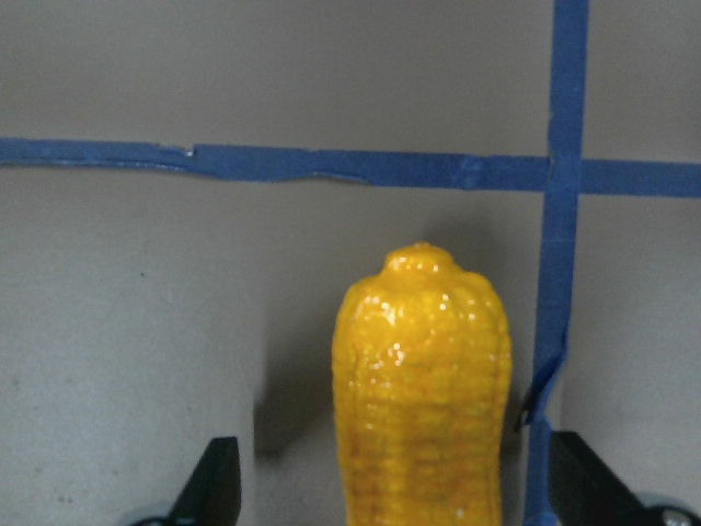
Looking at this photo, what's the depth of the point at 241,345? 5.9 inches.
the point at 251,489 further than 3 inches from cam Yes.
How far back from the lens is the corn located at 422,382? 4.5 inches.
